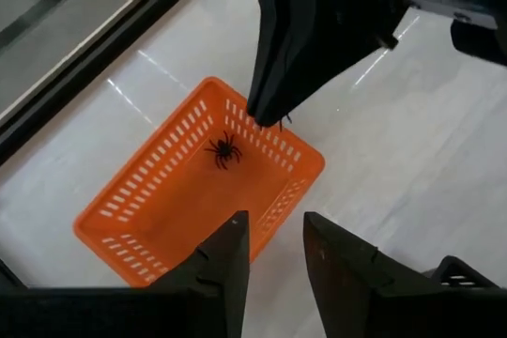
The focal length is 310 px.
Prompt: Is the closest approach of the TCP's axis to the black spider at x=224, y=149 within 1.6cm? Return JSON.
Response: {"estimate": false}

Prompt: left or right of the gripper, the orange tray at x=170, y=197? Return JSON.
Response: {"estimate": "left"}

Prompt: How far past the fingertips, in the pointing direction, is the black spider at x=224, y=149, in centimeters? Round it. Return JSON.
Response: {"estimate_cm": 17}

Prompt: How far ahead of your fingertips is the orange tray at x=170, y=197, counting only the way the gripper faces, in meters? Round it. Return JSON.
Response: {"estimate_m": 0.14}

